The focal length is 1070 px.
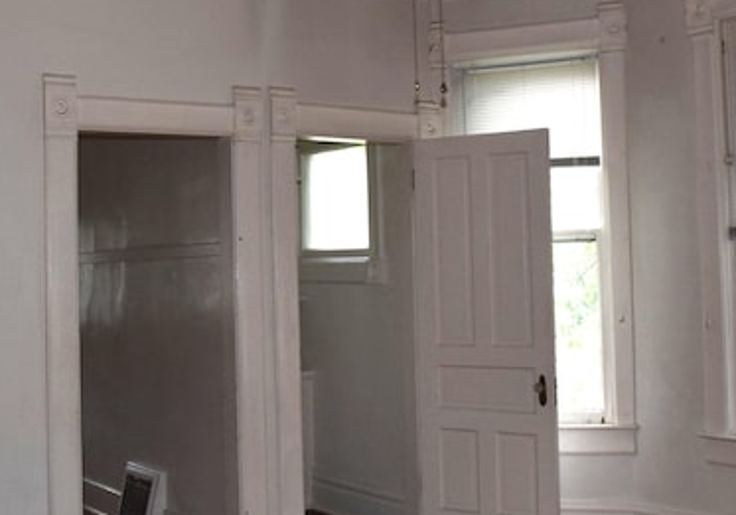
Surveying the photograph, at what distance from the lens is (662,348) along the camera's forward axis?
5.50 m

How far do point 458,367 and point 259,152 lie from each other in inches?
60.4

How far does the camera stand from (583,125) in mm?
5762

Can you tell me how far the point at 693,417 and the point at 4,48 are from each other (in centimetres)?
367

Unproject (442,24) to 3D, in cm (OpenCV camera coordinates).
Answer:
(42, -130, 594)

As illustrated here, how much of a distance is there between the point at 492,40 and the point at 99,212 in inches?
109

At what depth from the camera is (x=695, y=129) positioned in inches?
209

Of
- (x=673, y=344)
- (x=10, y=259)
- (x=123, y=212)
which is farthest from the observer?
(x=123, y=212)

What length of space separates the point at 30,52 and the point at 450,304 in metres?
2.45

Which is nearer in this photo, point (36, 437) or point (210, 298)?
point (36, 437)

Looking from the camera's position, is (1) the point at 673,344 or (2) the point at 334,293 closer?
(1) the point at 673,344

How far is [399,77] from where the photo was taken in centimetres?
580

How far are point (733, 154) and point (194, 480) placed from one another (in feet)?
10.6

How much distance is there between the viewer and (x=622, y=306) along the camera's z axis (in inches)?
221

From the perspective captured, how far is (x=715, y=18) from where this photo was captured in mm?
5223

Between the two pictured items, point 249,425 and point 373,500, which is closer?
point 249,425

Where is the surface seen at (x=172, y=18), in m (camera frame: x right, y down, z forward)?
(-0.92, -1.12, 4.99)

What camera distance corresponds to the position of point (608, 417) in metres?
5.68

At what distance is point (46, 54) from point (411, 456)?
284 centimetres

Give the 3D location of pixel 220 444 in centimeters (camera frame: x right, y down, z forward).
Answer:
(-75, 95, 551)

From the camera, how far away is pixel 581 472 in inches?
225

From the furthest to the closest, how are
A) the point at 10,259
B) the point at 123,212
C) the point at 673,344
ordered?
the point at 123,212, the point at 673,344, the point at 10,259

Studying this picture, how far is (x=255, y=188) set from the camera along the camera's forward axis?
5.22 m
